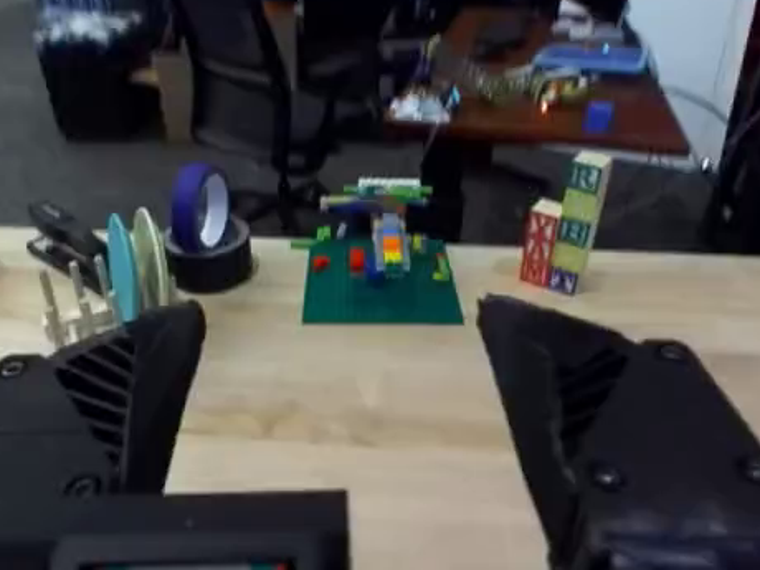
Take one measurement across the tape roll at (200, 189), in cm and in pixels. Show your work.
True span: about 8.6 cm
Opposite edges: (199, 164), (199, 250)
Span in pixels = 250 - 164 = 86 px
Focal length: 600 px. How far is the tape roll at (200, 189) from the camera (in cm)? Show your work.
Distance = focal length * true span / span in pixels = 600 * 8.6 / 86 = 60.0 cm
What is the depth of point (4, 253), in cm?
71.0
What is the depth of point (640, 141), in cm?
129.0
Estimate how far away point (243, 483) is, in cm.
43.8
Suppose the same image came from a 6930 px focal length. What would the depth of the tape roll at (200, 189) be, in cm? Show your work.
Distance = focal length * true span / span in pixels = 6930 * 8.6 / 86 = 693.0 cm
